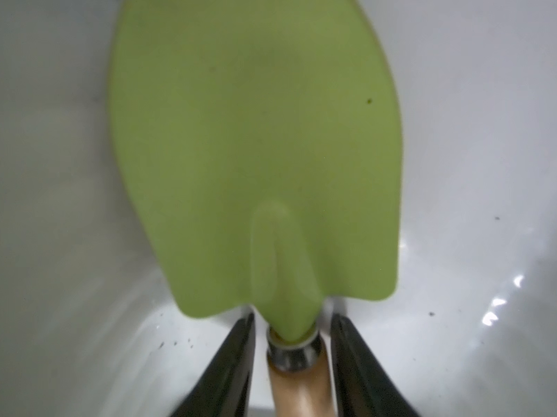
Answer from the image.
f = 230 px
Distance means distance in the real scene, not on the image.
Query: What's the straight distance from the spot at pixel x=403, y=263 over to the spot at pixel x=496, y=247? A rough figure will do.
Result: 3cm
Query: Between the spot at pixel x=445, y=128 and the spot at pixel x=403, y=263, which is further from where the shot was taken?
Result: The spot at pixel x=403, y=263
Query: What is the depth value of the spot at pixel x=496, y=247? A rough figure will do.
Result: 8cm
